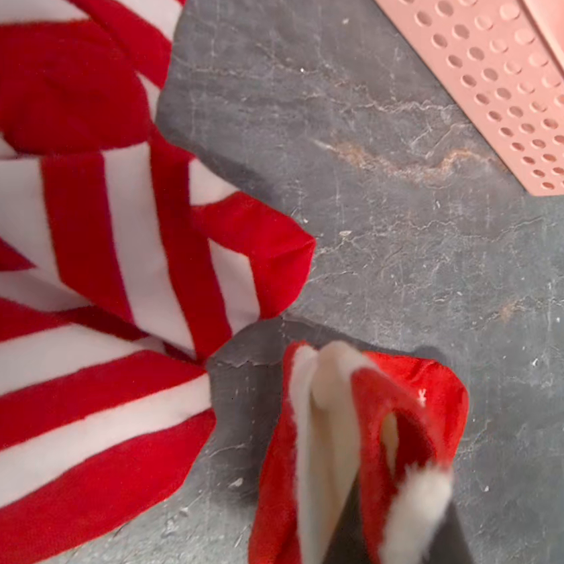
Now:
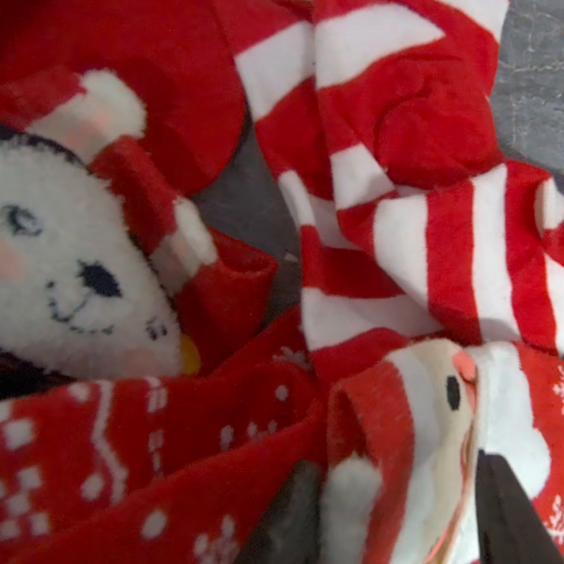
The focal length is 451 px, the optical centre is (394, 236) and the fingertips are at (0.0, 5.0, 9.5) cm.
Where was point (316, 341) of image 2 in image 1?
out of view
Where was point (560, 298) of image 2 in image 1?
[227, 275]
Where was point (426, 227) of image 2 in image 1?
[44, 193]
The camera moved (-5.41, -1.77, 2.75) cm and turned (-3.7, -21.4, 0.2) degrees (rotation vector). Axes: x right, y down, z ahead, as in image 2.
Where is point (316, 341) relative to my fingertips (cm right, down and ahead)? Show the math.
Match in image 1: out of view, so can't triangulate
Estimated depth ≈ 10.9 cm
Right of the camera = (x - centre x) * depth / focal length = (316 - 394) * 10.9 / 451 = -1.9 cm
Down from the camera = (y - centre y) * depth / focal length = (341 - 236) * 10.9 / 451 = 2.5 cm
Offset = (right, down, depth) - fingertips = (-1.9, 2.5, 10.9) - (0.0, 5.0, 9.5) = (-1.9, -2.5, 1.4) cm
Is that point where the fingertips would close? no
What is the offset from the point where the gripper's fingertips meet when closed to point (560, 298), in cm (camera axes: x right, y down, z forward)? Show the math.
Match in image 1: (227, 275)
Lens distortion: small
Without the rotation = (227, 275) rotated by (3.7, 21.4, -0.2) degrees = (403, 244)
Parallax in x = 403 - 560 = -157 px
Pixels from centre = 403 - 394 = 9 px
Depth = (focal length * move right - pixels from centre * move ahead) / parallax = (451 * (-5.41) - 9 * 2.75) / (-157) = (-2439.91 - 24.75) / (-157) = -2464.66 / (-157) = 15.7 cm
Right of the camera ≈ 5.8 cm
Down from the camera ≈ 2.0 cm
Offset = (right, down, depth) - fingertips = (5.8, 2.0, 15.7) - (0.0, 5.0, 9.5) = (5.8, -3.0, 6.2) cm
Is that point where the fingertips would close? no
